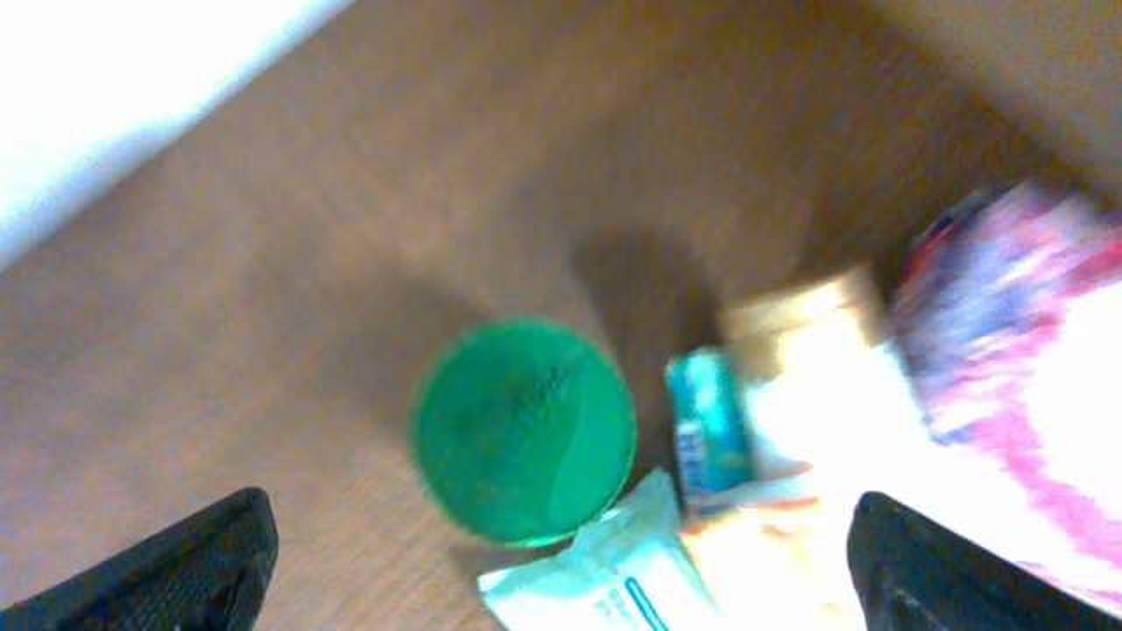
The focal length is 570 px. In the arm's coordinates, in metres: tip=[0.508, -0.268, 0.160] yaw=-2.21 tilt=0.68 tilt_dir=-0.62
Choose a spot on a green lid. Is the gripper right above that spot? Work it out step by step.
Green lid: at (523, 418)
Where the gripper would land: (560, 497)
Error right in the picture ≈ -0.012 m
Error up in the picture ≈ 0.022 m
Picture right, in the arm's axes = (cos(yaw), sin(yaw)) = (cos(-2.21), sin(-2.21)) = (-0.597, -0.803)
Picture up, in the arm's axes = (-sin(yaw), cos(yaw)) = (0.803, -0.597)
Move = error right × picture right + error up × picture up = -0.012 × (-0.597, -0.803) + 0.022 × (0.803, -0.597) = (0.025, -0.003) m
Target = tip + move = (0.508, -0.268) + (0.025, -0.003) = (0.533, -0.271) m
Distance to move = √(0.025² + (-0.003)²) = 0.025 m
Lined up (within 0.02 m)? 0.025 ≥ 0.02, so no
